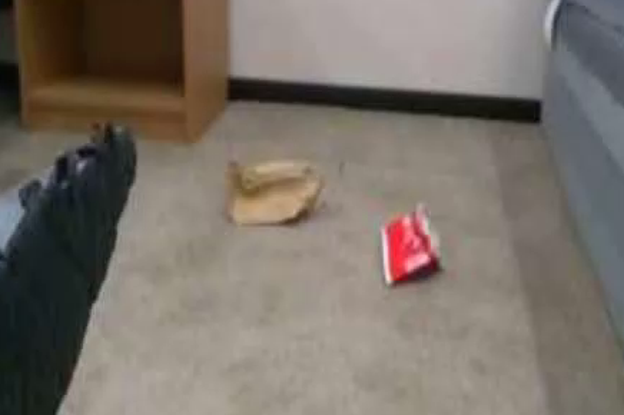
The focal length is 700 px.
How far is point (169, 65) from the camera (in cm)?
180.6
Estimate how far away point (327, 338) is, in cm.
94.4
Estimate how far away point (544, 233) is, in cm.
124.5
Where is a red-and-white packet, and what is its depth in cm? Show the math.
Location: (407, 238)
Endpoints: (382, 252), (436, 237)
Size in pixels = sqrt((436 - 382)**2 + (252 - 237)**2) = 56 px
Actual size ~ 9.4 cm
Distance = focal length * actual size / size in pixels = 700 * 9.4 / 56 = 117.5 cm
